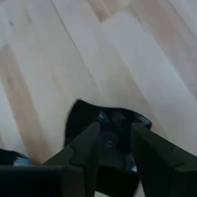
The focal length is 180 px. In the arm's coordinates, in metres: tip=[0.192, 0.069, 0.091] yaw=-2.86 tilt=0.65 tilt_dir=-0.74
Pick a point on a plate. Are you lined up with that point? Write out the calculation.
Plate: pixel (87, 117)
Going straight down, the gripper lands at: (139, 129)
Offset right in the image ≈ -0.050 m
Offset up in the image ≈ 0.012 m
Image right, in the arm's axes = (cos(yaw), sin(yaw)) = (cos(-2.86), sin(-2.86)) = (-0.961, -0.278)
Image up, in the arm's axes = (-sin(yaw), cos(yaw)) = (0.278, -0.961)
Move = offset right · image right + offset up · image up = -0.050 · (-0.961, -0.278) + 0.012 · (0.278, -0.961) = (0.051, 0.002) m
New position = tip + move = (0.192, 0.069) + (0.051, 0.002) = (0.243, 0.071) m
Distance to move = √(0.051² + 0.002²) = 0.051 m
Lined up (within 0.02 m)? 0.051 ≥ 0.02, so no
